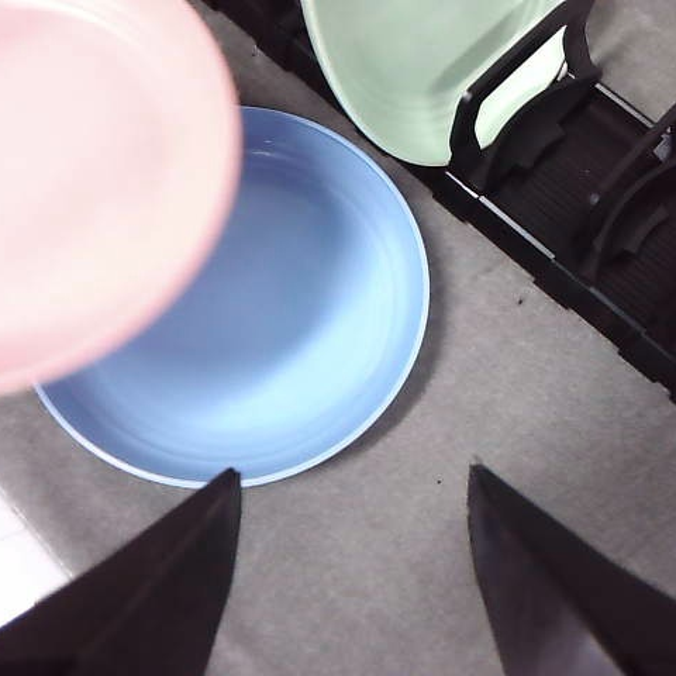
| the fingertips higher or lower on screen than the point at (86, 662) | higher |
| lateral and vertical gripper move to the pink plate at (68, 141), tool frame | left: 12.3 cm and up: 5.1 cm |
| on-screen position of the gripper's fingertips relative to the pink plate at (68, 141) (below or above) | below |
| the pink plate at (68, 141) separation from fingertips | 22.6 cm |
